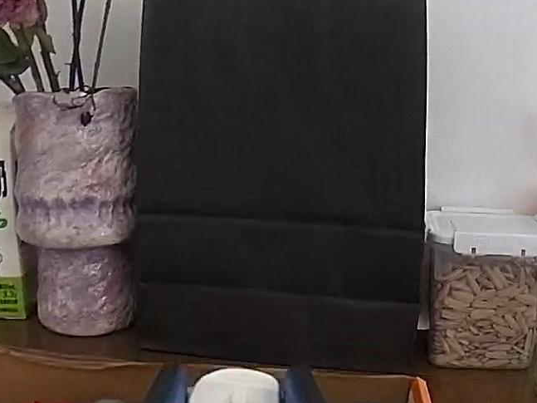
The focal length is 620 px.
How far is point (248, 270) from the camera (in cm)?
54.8
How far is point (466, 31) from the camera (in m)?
0.56
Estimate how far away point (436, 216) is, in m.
0.56
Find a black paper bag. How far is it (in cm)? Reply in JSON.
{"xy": [282, 108], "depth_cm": 51.7}
